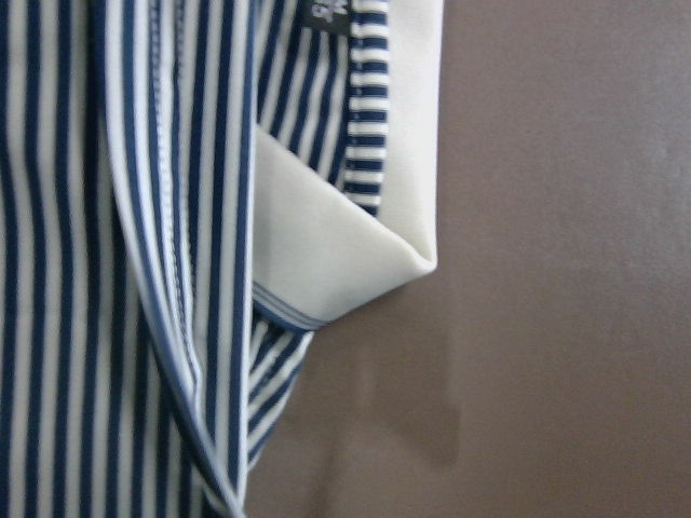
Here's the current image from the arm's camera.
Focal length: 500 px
| the shirt at 140,270 distance to camera (centimeters) | 12 |
| more distant: the surface at 427,48 or the surface at 596,463 | surface at 596,463 |
| range to the surface at 533,18 (centimeters) | 17 |
